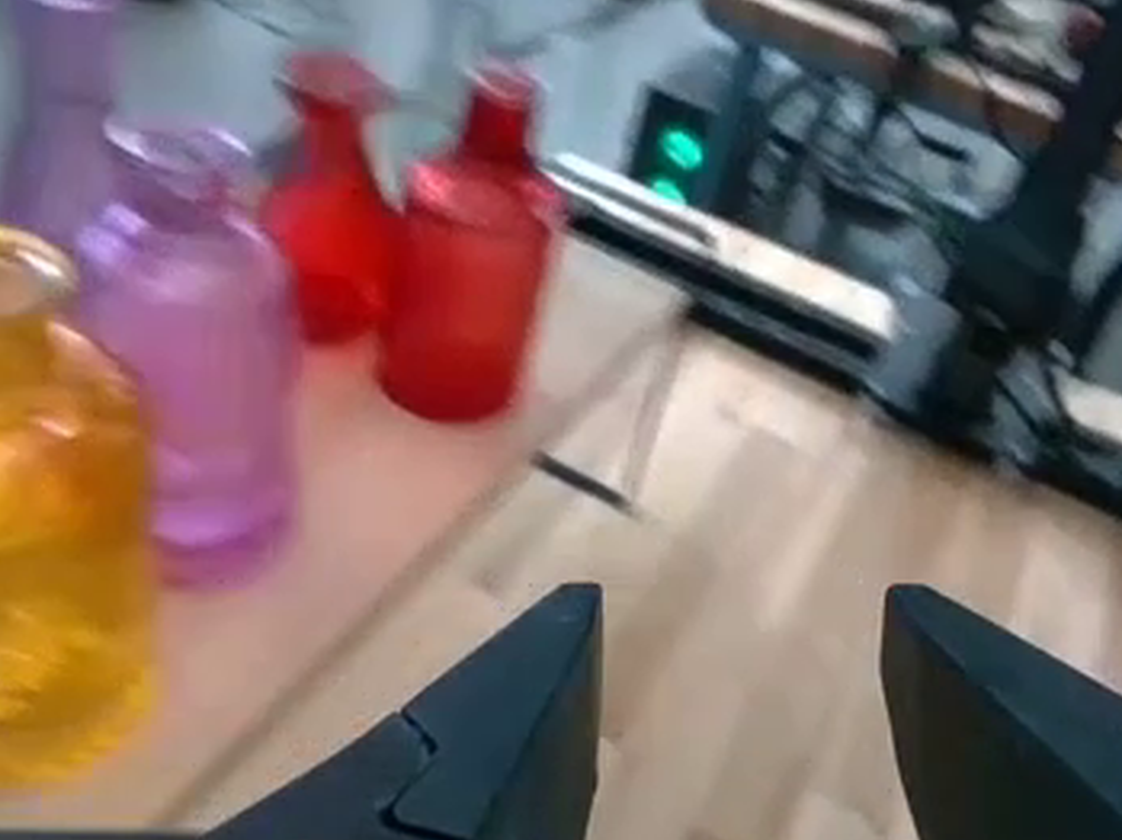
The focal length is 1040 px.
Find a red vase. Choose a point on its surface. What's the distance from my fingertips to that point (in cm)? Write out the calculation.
Where the fingertips would meet: at (759, 633), depth ~ 11.0 cm
Red vase: at (331, 222), depth ~ 39.5 cm
Forward = object depth - fingertip depth = 39.5 - 11.0 = 28.5 cm
Right of the fingertips ~ -13.6 cm
Down from the fingertips ~ -10.6 cm
Straight-line distance = sqrt(forward**2 + right**2 + down**2) = sqrt(28.5**2 + (-13.6)**2 + (-10.6)**2) = 33.3 cm
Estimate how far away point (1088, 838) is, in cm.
6.7
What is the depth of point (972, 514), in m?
0.702
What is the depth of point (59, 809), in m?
0.247
